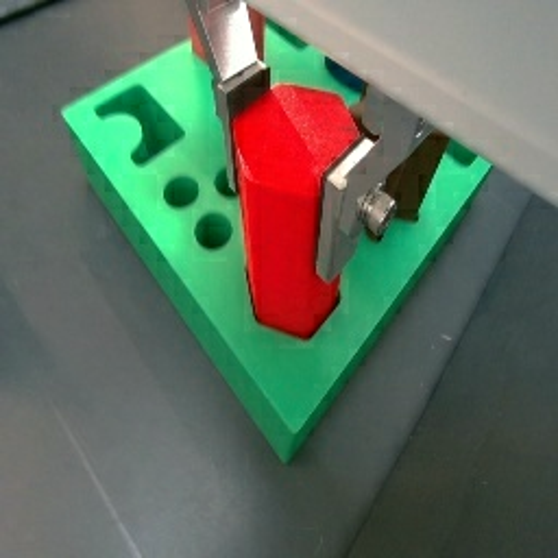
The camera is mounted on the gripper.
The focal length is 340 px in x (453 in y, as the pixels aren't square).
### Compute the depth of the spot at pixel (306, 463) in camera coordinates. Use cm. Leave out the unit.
19.7

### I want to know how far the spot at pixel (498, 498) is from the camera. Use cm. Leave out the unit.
15.2

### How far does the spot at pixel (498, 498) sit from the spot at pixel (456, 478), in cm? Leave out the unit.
1.9

